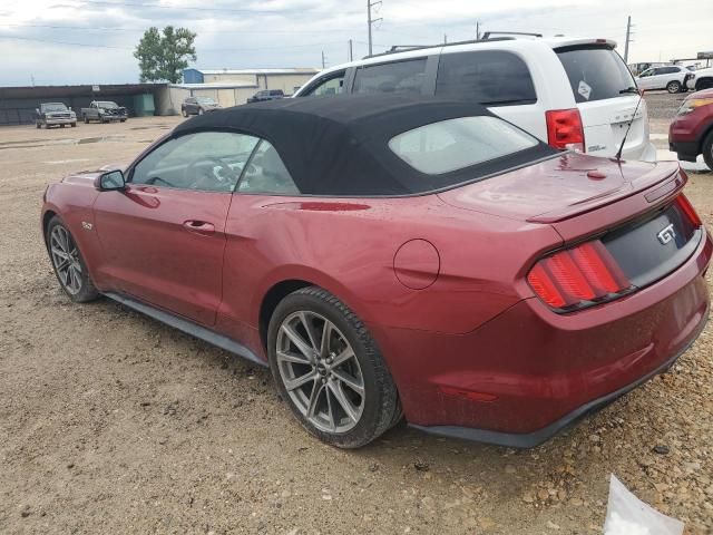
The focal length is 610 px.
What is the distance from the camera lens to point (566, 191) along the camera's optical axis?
2.38 m

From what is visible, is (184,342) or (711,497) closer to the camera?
(711,497)

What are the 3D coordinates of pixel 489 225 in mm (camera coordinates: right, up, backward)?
(464, 146, -2127)

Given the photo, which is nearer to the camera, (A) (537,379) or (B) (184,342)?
(A) (537,379)

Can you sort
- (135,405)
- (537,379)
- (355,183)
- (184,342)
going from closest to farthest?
1. (537,379)
2. (355,183)
3. (135,405)
4. (184,342)

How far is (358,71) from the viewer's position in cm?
684

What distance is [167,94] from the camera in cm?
6184

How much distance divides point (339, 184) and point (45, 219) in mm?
3282

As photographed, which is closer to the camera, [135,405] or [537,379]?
[537,379]

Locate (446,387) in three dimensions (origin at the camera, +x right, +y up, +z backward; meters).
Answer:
(0.33, -0.44, -2.22)

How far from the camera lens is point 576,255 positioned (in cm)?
207

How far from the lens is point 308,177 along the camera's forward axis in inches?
110

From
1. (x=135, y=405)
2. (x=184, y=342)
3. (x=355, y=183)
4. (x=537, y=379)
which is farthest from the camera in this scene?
(x=184, y=342)

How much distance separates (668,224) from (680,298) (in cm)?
33

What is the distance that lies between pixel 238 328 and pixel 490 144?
158 cm

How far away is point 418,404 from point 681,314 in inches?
42.6

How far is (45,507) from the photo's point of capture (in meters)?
2.48

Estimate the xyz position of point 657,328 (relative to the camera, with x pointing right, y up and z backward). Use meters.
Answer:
(1.11, -0.22, -2.25)

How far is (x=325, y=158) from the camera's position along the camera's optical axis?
2.79 meters

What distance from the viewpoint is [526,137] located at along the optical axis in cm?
331

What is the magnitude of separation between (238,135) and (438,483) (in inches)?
78.5

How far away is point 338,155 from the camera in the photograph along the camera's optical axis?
275 cm

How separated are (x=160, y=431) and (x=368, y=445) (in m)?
1.03
